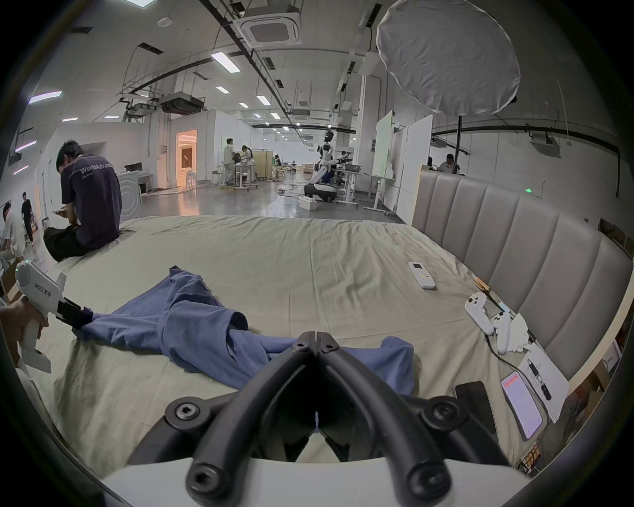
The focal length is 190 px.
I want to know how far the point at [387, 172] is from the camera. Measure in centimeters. 348.5 cm
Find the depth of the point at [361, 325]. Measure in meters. 0.353 m
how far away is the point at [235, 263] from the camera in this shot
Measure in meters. 0.522 m
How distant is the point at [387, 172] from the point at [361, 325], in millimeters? 3880 mm
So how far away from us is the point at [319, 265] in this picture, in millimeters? 555 mm
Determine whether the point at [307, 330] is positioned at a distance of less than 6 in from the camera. no
